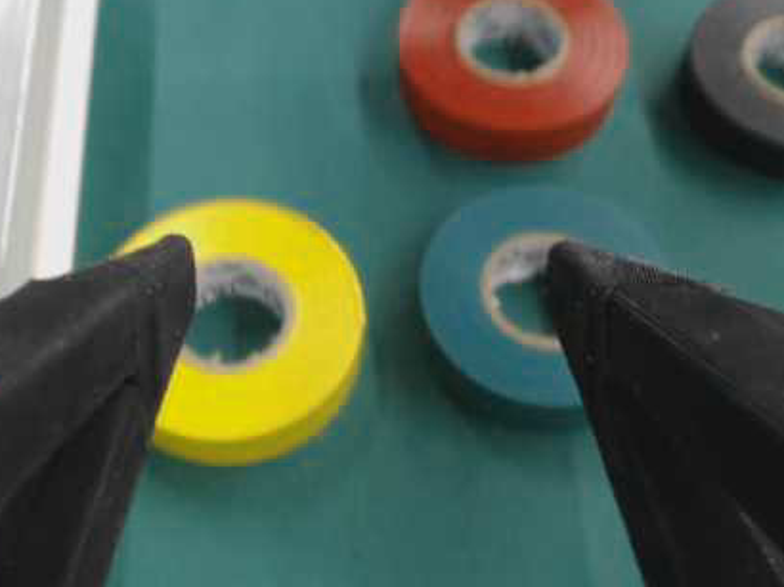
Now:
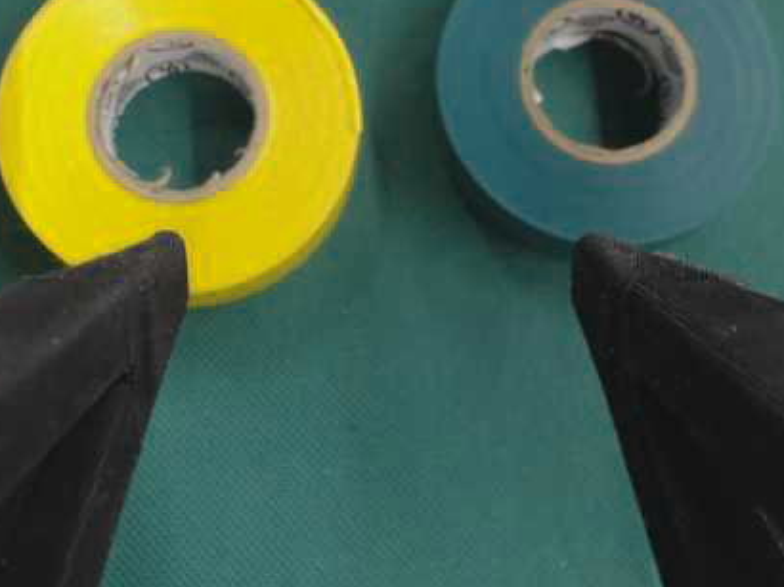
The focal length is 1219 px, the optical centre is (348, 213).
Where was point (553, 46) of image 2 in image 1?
[508, 277]
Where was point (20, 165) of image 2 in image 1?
hidden
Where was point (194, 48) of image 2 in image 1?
[240, 270]
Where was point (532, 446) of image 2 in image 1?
[501, 571]
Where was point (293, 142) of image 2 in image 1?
[313, 331]
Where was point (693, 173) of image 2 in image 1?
hidden
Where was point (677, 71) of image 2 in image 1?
hidden
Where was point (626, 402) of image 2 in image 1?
on the gripper
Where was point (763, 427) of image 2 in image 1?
on the gripper
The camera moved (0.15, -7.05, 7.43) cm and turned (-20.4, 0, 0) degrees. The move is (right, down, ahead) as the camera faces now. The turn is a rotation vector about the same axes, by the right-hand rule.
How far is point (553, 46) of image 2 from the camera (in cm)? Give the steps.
Match in image 1: (508, 277)
Lens distortion: small
Corrected for the turn = (508, 277) rotated by (20.4, 0, 0) degrees = (515, -169)
Disparity in y = -169 - 46 = -215 px
Pixels from centre = -169 - 213 = -382 px
Depth = (focal length * move down - pixels from centre * move ahead) / disparity = (1219 * (-7.05) - (-382) * 7.43) / (-215) = (-8593.95 - (-2838.26)) / (-215) = -5755.69 / (-215) = 26.8 cm
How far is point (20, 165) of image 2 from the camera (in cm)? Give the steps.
Match in image 1: hidden, so can't triangulate
Depth by eye ~ 24.1 cm
